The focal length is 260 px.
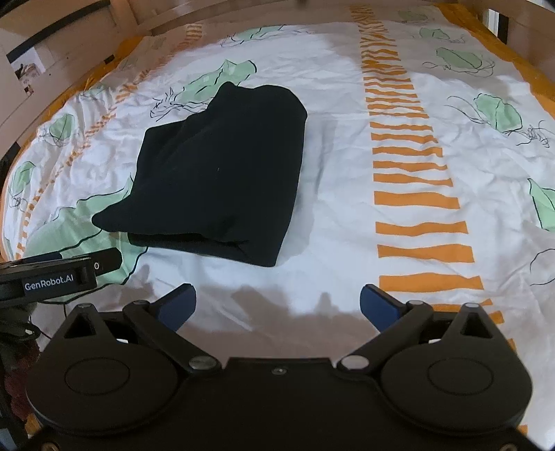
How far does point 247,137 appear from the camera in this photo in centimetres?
26.6

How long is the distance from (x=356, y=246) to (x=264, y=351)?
125mm

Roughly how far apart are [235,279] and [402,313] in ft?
0.588

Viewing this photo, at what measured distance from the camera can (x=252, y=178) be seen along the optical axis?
243 mm

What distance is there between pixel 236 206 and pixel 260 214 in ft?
0.075

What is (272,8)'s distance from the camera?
915 millimetres

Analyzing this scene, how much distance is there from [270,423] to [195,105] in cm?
58.5

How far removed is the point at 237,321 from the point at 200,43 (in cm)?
122.6

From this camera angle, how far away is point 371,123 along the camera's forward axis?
0.340 m

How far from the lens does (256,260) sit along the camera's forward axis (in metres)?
0.242

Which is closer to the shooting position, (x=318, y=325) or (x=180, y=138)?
(x=318, y=325)

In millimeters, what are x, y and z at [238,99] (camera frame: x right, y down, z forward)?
(-56, -174, 311)

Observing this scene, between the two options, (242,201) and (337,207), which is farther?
(337,207)

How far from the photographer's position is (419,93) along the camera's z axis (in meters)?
0.369

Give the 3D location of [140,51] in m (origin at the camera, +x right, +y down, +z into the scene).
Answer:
(-0.718, -0.908, 0.942)

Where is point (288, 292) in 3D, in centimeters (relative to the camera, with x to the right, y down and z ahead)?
(0.7, 5.6, 22.5)

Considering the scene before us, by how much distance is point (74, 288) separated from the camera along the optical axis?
0.348 feet

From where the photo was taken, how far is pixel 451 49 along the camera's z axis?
45.9 cm

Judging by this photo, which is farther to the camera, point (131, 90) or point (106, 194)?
point (131, 90)

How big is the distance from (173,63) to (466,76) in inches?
38.68

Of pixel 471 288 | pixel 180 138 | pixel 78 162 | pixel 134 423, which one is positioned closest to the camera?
pixel 134 423

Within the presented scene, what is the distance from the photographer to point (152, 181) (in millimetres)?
262

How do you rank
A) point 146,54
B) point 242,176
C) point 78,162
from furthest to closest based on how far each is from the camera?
point 146,54 → point 78,162 → point 242,176
